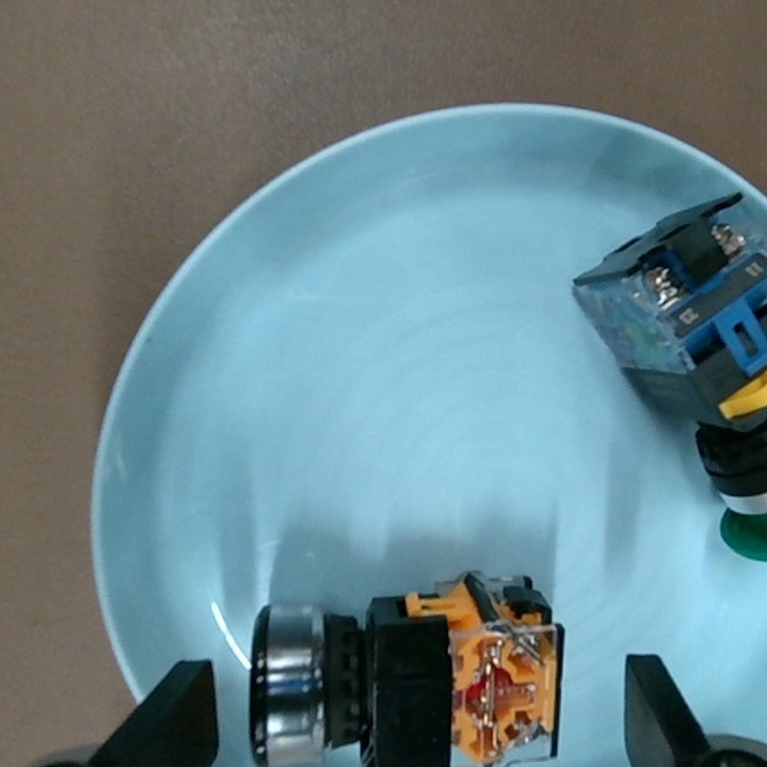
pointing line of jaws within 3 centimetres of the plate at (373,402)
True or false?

false

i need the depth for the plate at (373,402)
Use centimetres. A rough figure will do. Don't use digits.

sixteen centimetres

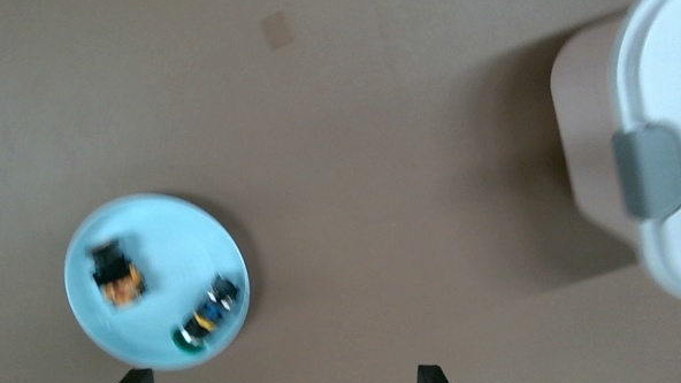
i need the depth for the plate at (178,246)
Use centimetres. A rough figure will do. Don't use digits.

forty-five centimetres

